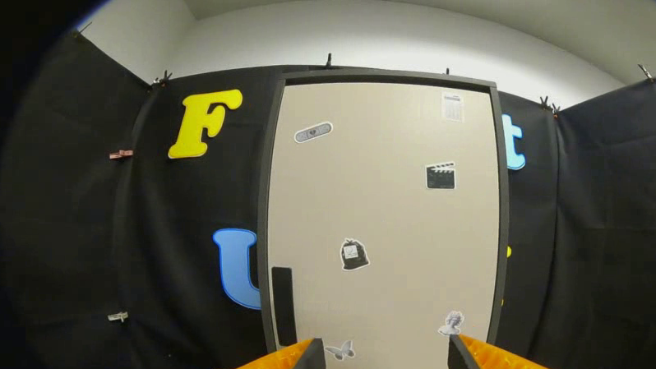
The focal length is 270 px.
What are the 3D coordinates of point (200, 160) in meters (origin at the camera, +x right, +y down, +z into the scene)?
(-0.495, -0.121, 0.957)

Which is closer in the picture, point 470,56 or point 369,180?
point 369,180

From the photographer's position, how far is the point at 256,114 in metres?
1.001

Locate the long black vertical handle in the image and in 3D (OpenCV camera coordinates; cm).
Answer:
(284, 304), at (-7.8, 21.0, 38.3)

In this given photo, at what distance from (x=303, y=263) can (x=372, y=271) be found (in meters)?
0.106

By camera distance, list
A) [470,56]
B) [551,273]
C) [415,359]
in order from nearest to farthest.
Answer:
[415,359] < [551,273] < [470,56]

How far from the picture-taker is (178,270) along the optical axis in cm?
83.7

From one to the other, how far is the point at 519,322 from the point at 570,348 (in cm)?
28.6

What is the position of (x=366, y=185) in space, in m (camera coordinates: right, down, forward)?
(0.057, 0.001, 0.402)

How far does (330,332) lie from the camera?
1.192 ft

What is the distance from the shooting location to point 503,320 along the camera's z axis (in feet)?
2.441

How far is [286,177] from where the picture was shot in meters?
0.424

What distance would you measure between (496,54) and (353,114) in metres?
1.188

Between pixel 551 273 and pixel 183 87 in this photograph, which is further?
pixel 183 87

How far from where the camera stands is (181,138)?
3.254 ft

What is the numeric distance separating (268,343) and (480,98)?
617mm

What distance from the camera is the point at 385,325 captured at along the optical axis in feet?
1.157

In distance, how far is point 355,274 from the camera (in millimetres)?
377
